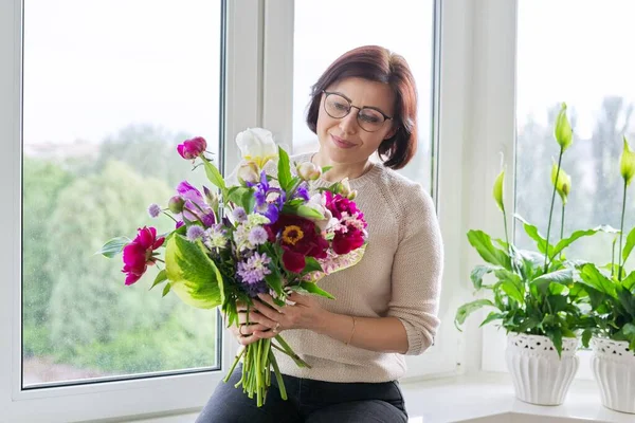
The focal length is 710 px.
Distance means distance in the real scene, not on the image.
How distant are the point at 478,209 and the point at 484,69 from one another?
455mm

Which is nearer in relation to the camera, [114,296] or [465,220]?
[114,296]

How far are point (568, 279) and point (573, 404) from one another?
1.44 feet

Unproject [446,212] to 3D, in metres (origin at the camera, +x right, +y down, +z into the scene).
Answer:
(0.41, 0.00, 2.28)

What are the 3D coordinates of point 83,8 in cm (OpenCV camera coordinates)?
(-56, -49, 170)

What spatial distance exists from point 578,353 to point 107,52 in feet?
5.34

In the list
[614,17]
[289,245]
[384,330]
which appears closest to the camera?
[289,245]

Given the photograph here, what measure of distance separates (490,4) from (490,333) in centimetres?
106

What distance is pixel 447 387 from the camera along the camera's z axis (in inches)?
86.8

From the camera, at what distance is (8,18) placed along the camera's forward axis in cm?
158

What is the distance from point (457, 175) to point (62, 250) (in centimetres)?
124

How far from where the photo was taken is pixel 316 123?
5.71 ft

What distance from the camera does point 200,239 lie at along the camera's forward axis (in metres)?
1.24

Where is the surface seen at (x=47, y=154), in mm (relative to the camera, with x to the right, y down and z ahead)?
(-638, -134, 1673)

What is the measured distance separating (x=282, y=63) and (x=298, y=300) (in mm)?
766

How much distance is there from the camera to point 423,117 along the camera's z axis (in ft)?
7.43

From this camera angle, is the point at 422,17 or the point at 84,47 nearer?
the point at 84,47

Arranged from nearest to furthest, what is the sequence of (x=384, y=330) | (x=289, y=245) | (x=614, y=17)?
1. (x=289, y=245)
2. (x=384, y=330)
3. (x=614, y=17)

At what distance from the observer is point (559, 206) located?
2.25 meters

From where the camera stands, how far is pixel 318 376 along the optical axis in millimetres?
1562

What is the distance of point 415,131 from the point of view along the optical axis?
1.72 meters

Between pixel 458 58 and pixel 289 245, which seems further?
pixel 458 58

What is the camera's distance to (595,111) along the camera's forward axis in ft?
7.24
